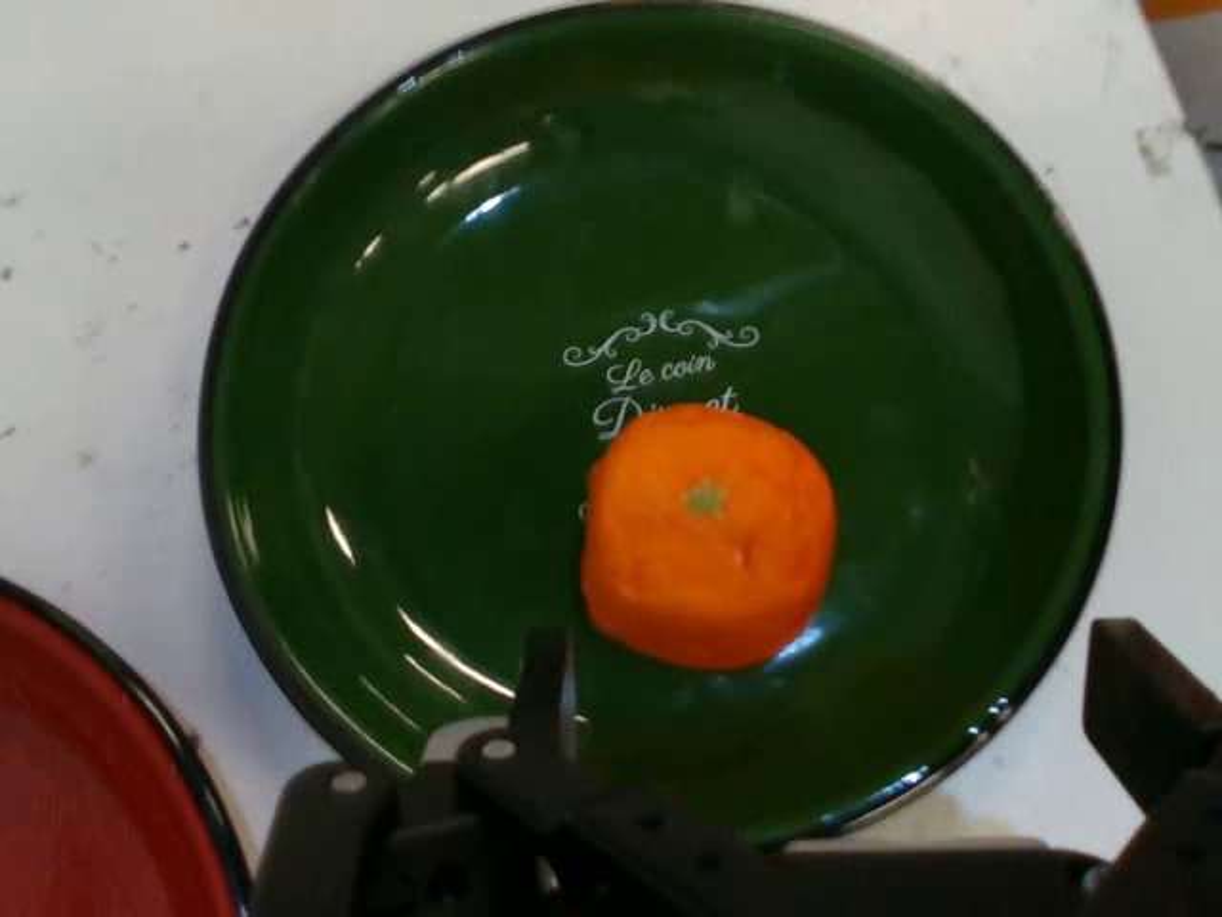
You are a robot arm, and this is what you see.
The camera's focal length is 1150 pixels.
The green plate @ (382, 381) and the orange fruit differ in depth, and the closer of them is the orange fruit.
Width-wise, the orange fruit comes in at 0.056 metres.
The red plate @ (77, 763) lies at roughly 0.278 metres from the camera.
